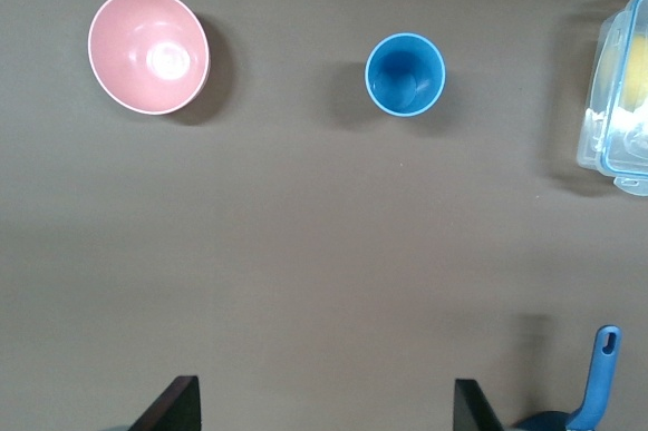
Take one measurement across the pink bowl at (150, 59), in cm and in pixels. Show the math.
Real size ≈ 13.2 cm
Edges: (88, 51), (208, 51)
Apparent size = 208 − 88 = 120 px
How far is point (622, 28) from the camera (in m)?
0.477
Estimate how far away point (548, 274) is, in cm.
59.9
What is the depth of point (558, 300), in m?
0.606
